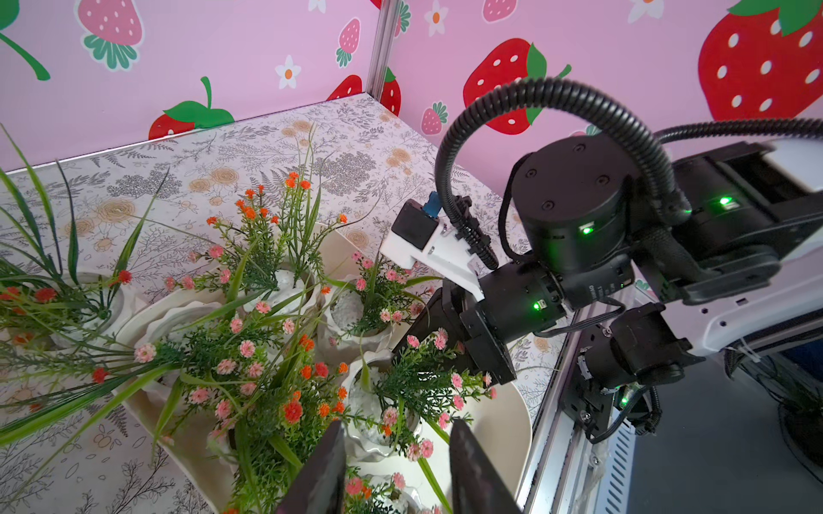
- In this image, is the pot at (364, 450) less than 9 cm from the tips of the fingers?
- nope
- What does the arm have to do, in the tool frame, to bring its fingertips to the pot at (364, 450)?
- left by 2.7 cm, down by 12.2 cm, forward by 7.0 cm
